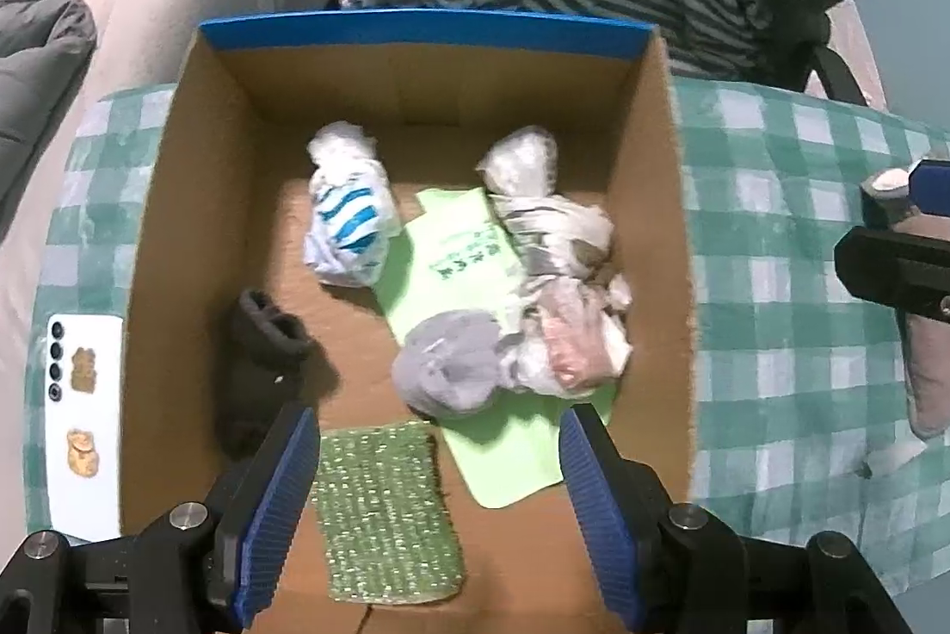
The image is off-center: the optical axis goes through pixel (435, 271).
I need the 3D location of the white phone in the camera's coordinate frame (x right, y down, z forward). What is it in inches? (-9.5, 3.9, 11.5)
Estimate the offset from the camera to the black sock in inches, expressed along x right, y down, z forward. (-3.6, 1.7, 10.2)
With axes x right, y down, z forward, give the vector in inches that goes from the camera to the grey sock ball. (0.2, 1.7, 9.9)
